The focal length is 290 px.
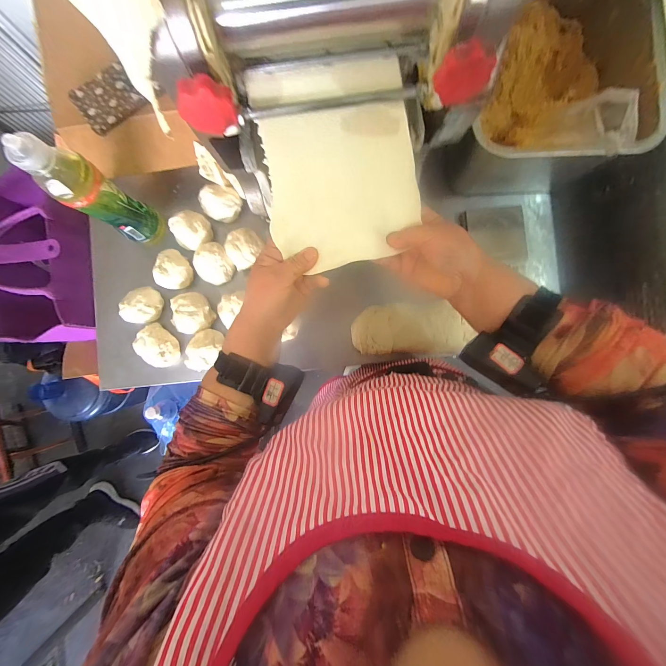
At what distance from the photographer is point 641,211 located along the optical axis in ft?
1.535

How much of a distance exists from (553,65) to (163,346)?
814mm

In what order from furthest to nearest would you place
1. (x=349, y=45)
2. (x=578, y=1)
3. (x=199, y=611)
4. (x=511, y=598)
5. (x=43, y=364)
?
(x=43, y=364) → (x=578, y=1) → (x=349, y=45) → (x=199, y=611) → (x=511, y=598)

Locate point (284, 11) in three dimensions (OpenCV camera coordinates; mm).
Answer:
(-42, -283, 256)

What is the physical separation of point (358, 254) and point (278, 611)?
298mm

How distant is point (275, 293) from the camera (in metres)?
0.313

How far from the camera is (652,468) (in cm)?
18.8

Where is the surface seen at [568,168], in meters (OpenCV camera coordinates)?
(0.404, -0.283, 0.500)

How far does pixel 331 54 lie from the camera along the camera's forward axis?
0.282 m

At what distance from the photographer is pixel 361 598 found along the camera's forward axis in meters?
0.149

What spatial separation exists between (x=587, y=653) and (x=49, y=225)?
0.833 meters

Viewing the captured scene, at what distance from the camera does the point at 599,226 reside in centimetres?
54.9

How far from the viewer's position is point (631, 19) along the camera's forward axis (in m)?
0.419

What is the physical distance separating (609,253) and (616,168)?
0.143 meters

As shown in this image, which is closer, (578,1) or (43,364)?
(578,1)

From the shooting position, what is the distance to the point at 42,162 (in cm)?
34.7

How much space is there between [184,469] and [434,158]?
647 mm

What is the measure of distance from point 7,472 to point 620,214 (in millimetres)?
1927

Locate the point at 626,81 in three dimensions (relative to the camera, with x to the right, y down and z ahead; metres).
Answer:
(0.431, -0.369, 0.427)

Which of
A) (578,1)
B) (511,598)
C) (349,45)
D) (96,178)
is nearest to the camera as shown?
(511,598)

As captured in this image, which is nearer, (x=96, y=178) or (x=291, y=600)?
(x=291, y=600)

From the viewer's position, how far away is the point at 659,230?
0.442 meters
